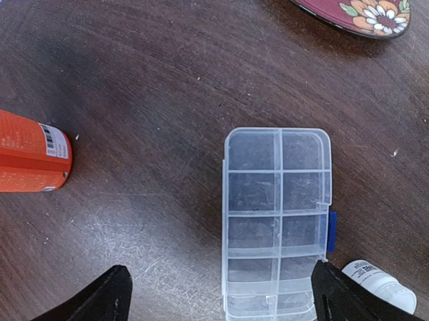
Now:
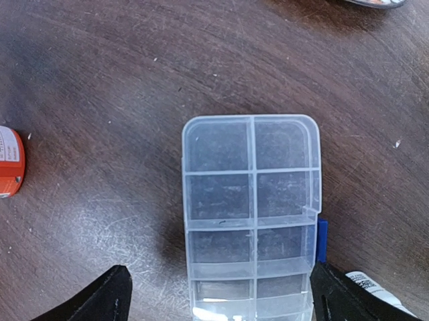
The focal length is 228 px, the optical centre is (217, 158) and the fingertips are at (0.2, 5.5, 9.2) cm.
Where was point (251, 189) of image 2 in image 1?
[278, 185]
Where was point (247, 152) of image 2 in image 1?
[276, 156]
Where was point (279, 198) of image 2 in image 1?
[299, 192]
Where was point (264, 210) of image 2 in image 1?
[288, 201]
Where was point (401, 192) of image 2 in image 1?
[399, 193]
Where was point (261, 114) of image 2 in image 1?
[286, 127]
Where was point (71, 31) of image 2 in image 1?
[118, 46]
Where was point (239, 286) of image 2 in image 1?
[266, 264]
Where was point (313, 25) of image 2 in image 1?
[327, 53]
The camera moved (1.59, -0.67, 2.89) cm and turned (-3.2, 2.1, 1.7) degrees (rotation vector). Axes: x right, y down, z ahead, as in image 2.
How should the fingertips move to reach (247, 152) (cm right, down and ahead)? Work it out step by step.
In image 1: (276, 156)
Lens distortion: too large to triangulate
Estimated depth ≈ 11.9 cm
Right of the camera = (x - centre x) · depth / focal length = (247 - 217) · 11.9 / 228 = 1.6 cm
Down from the camera = (y - centre y) · depth / focal length = (152 - 158) · 11.9 / 228 = -0.3 cm
From the fingertips = (right, down, depth) - fingertips = (1.6, -0.3, 11.9) - (0.2, 5.5, 9.2) = (1.4, -5.8, 2.7) cm
If I closed now, would that point be between the fingertips? no
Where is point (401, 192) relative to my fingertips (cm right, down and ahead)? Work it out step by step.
In image 1: (399, 193)
Lens distortion: noticeable, but triangulation still works here
With the camera's turn undone = (399, 193) rotated by (3.2, -2.1, -1.7) degrees = (385, 174)
Parallax in y = 174 - 192 = -18 px
Pixels from centre = 174 - 158 = 16 px
Depth = (focal length · move down - pixels from centre · move ahead) / parallax = (228 · (-0.67) - 16 · 2.89) / (-18) = (-152.76 - 46.24) / (-18) = -199 / (-18) = 11.1 cm
Right of the camera ≈ 11.7 cm
Down from the camera ≈ 2.1 cm
From the fingertips = (right, down, depth) - fingertips = (11.7, 2.1, 11.1) - (0.2, 5.5, 9.2) = (11.5, -3.4, 1.9) cm
If I closed now, would that point be between the fingertips? no
